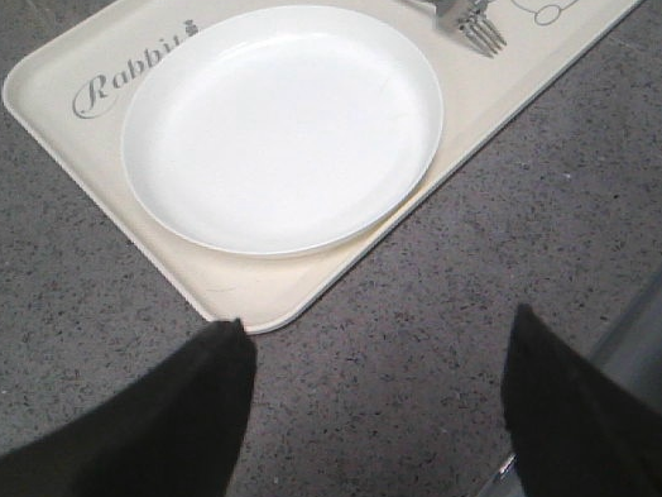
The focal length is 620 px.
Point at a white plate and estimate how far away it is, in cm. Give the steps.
Location: (286, 128)
Endpoints: (125, 170), (440, 91)
Span in pixels = √((440 - 125)² + (170 - 91)²) = 325 px
Actual span ≈ 18.2 cm
Distance = focal length · actual span / span in pixels = 620 · 18.2 / 325 = 34.7 cm
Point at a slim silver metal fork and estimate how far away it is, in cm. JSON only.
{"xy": [460, 14], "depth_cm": 40.5}
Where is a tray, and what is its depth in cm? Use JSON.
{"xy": [70, 90], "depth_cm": 40.5}
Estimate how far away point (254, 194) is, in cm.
34.7
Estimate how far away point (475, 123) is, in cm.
36.6
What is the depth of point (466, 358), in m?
0.294
